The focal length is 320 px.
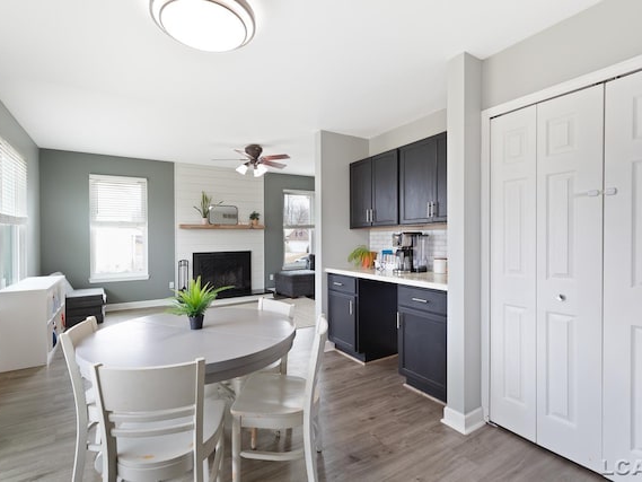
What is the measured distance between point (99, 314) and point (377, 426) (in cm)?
446

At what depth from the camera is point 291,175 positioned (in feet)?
24.4

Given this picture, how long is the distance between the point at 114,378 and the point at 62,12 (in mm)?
2112

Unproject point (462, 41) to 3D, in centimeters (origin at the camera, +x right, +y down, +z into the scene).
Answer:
(94, -134, 221)

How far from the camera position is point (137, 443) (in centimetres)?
133

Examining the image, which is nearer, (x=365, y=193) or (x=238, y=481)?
(x=238, y=481)

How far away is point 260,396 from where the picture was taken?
68.9 inches

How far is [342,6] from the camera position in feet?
6.12

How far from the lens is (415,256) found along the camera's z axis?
359cm

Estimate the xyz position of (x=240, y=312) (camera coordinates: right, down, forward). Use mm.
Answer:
(-617, 545, 2457)

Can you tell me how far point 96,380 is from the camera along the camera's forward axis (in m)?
1.14

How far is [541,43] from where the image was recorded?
6.95 ft

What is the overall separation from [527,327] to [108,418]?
2347 mm

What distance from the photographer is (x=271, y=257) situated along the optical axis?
7182 mm

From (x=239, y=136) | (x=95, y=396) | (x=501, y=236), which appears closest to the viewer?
(x=95, y=396)

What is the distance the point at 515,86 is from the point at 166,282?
6.01 metres

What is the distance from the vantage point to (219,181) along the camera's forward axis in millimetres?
6552

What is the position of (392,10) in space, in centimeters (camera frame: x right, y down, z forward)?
(41, -135, 191)

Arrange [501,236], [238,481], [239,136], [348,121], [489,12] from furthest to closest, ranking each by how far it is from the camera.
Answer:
[239,136] → [348,121] → [501,236] → [489,12] → [238,481]

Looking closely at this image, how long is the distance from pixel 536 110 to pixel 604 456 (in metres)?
2.03

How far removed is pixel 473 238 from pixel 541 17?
4.55ft

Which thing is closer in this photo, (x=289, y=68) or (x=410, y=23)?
(x=410, y=23)

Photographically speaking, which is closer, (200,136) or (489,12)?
(489,12)
